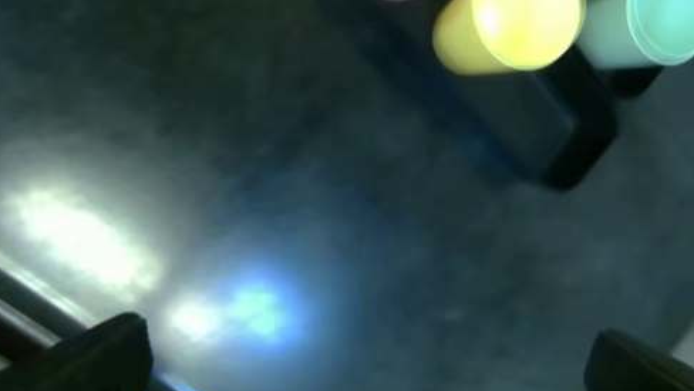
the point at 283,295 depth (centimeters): 34.6
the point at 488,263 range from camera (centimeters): 39.2
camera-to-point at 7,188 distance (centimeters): 29.4
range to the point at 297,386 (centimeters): 35.2
